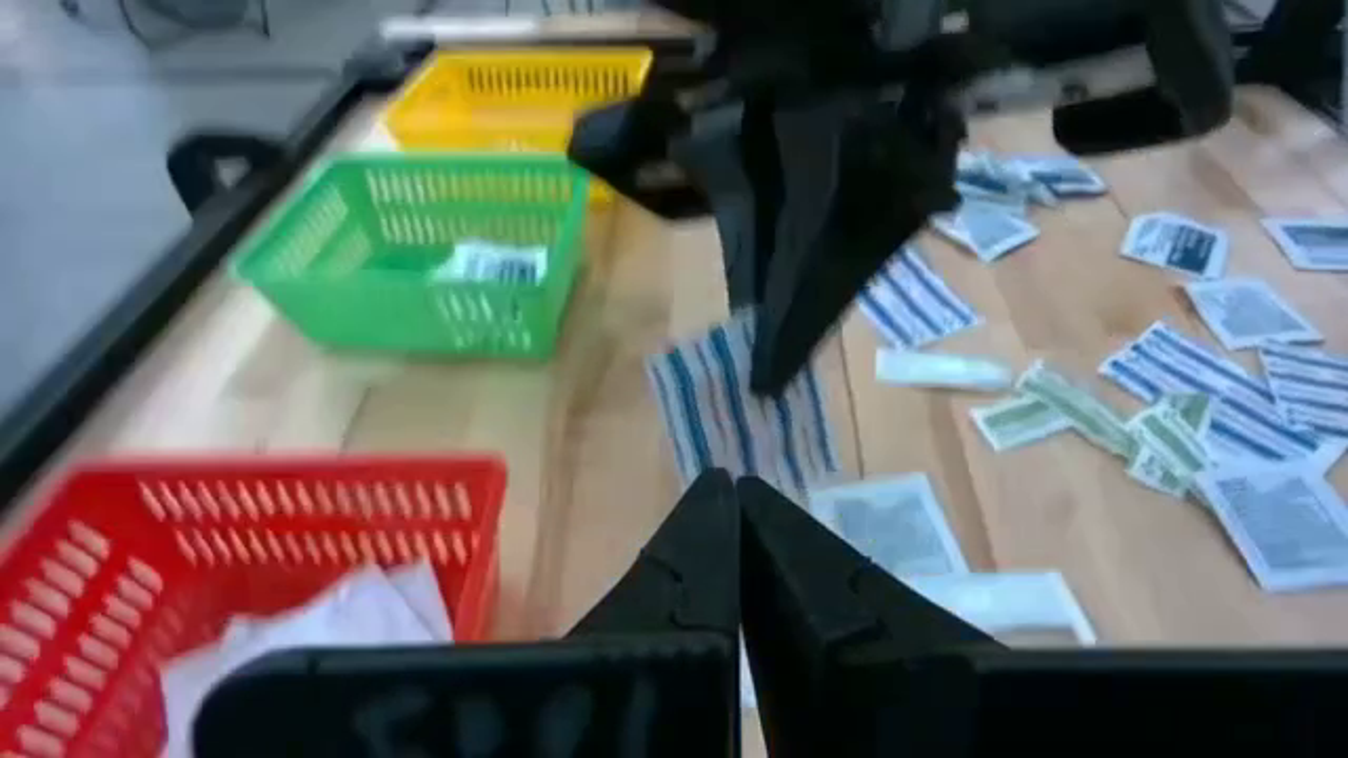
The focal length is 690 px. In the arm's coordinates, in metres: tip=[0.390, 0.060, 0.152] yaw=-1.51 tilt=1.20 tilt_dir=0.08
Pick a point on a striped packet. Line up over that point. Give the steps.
Striped packet: at (738, 411)
Spot straight below the gripper: below the picture
Error right in the picture ≈ 0.004 m
Error up in the picture ≈ 0.072 m
Picture right, in the arm's axes = (cos(yaw), sin(yaw)) = (cos(-1.51), sin(-1.51)) = (0.061, -0.998)
Picture up, in the arm's axes = (-sin(yaw), cos(yaw)) = (0.998, 0.061)
Move = error right * picture right + error up * picture up = 0.004 * (0.061, -0.998) + 0.072 * (0.998, 0.061) = (0.072, 0.000) m
Target = tip + move = (0.390, 0.060) + (0.072, 0.000) = (0.462, 0.060) m
Length of the move = sqrt(0.072^2 + 0.000^2) = 0.072 m
Lined up to begin with (within 0.02 m)? 0.072 >= 0.02, so no
